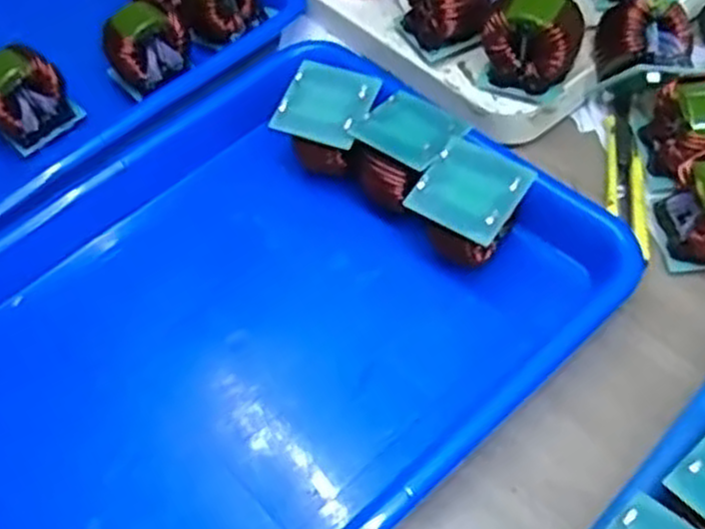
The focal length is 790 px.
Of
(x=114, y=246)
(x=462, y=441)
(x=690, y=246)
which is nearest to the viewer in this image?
(x=462, y=441)

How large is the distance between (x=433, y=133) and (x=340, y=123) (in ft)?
0.162

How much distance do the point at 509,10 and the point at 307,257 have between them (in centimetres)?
16.3

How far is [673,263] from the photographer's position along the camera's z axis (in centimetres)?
38.9

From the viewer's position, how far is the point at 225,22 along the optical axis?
50.3cm

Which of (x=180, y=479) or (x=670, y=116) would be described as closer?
(x=180, y=479)

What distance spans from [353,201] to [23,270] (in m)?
0.180

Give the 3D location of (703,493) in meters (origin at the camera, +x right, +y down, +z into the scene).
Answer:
(0.126, 0.082, 0.283)

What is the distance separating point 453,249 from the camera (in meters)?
0.406

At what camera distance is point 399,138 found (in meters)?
0.398

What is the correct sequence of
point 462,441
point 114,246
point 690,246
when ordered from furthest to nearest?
1. point 114,246
2. point 690,246
3. point 462,441

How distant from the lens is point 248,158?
1.525 feet

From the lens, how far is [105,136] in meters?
0.452

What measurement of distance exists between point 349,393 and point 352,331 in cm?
3.4

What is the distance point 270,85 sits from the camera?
1.560 ft

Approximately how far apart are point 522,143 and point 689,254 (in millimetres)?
113

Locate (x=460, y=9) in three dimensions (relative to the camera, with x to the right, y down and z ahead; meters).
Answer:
(0.059, -0.138, 0.433)

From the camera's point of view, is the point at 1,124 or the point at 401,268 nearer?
the point at 401,268

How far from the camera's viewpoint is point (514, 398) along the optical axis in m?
0.332

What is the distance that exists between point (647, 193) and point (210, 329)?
0.237 metres

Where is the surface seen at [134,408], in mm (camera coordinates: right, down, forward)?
(-105, 69, 379)

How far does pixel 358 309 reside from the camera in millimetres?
398

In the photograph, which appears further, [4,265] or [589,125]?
[589,125]
